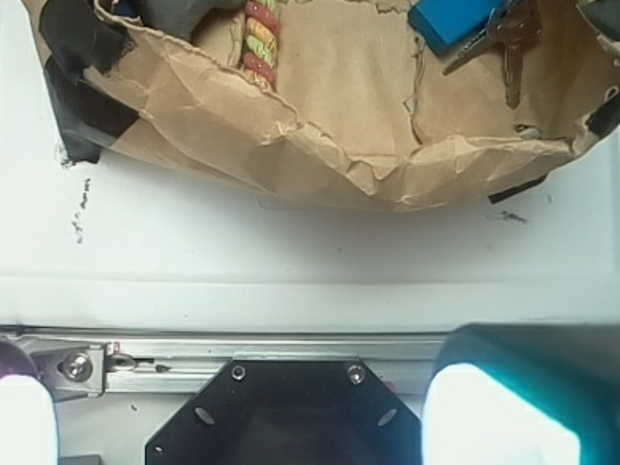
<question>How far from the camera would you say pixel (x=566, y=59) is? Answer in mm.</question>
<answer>The depth is 281 mm.</answer>
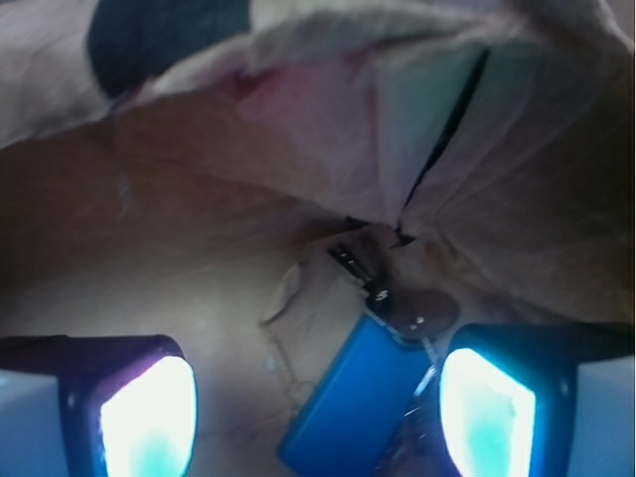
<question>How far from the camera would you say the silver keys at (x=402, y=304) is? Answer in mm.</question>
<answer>The depth is 122 mm.</answer>
